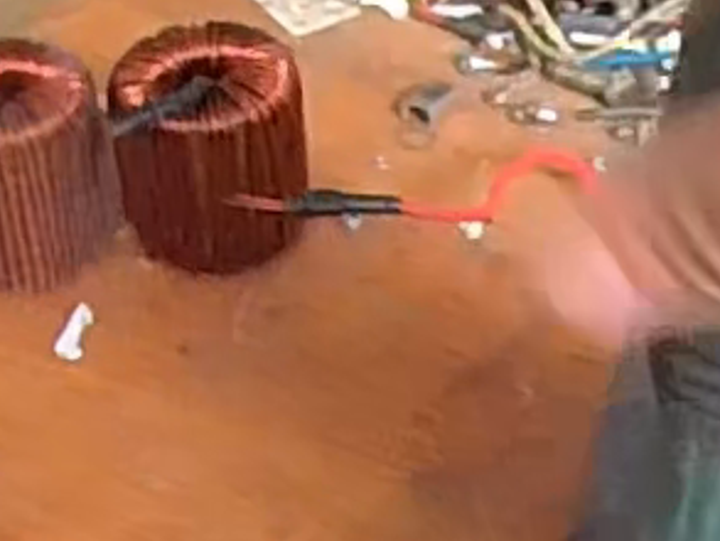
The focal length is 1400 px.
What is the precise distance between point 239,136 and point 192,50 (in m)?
0.044

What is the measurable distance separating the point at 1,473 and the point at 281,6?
26.8 centimetres

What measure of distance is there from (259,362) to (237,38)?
0.113 m

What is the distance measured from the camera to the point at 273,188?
45.9 centimetres

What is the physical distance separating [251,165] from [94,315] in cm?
7.7

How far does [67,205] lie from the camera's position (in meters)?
0.461

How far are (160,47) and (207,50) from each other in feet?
0.052

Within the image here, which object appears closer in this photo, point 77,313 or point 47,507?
point 47,507

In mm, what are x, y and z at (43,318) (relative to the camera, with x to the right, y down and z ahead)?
(-108, 16, 475)

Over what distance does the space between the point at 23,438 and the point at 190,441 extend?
54mm

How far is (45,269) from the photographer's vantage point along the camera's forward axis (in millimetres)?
476

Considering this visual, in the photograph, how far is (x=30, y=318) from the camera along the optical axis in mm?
475

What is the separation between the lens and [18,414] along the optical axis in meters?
0.448

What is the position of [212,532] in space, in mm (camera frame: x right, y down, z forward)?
(-44, 78, 416)

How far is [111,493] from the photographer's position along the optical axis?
0.427m

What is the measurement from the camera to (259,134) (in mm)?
452

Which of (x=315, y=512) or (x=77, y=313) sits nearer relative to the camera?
(x=315, y=512)

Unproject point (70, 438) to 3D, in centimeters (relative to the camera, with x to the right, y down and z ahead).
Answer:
(-9.2, 5.4, 44.2)

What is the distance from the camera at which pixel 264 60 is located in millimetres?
465

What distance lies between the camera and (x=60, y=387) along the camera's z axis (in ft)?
1.489

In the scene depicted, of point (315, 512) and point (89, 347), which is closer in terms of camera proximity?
point (315, 512)
